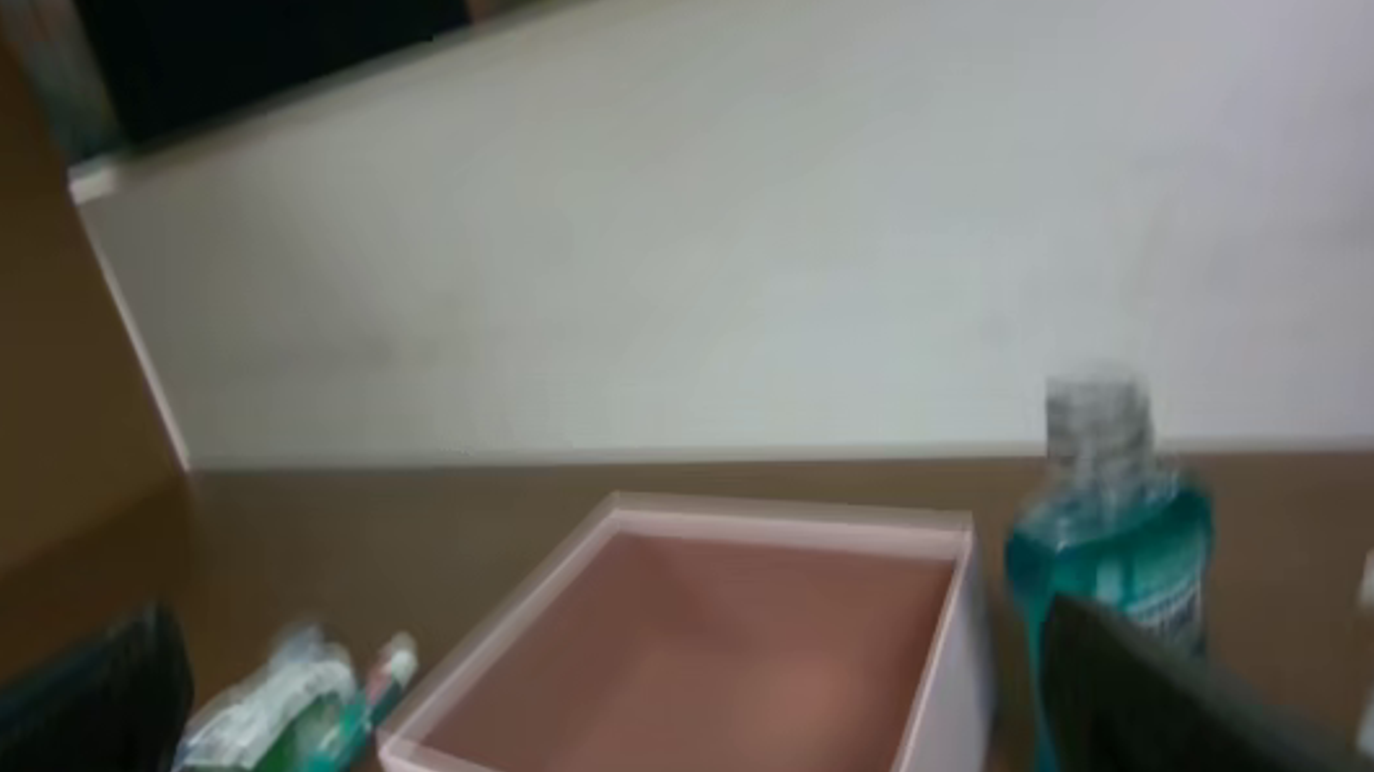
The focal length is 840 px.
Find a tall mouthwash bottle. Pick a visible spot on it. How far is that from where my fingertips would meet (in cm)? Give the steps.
Where the fingertips would meet: at (589, 647), depth ≈ 9.5 cm
Tall mouthwash bottle: at (1108, 540), depth ≈ 28.4 cm
Forward = object depth − fingertip depth = 28.4 − 9.5 = 18.9 cm
Right of the fingertips ≈ 17.6 cm
Down from the fingertips ≈ 3.4 cm
Distance = √(forward² + right² + down²) = √(18.9² + 17.6² + 3.4²) = 26.0 cm
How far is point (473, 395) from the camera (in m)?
0.837
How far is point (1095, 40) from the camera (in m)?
0.503
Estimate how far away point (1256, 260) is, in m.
0.506
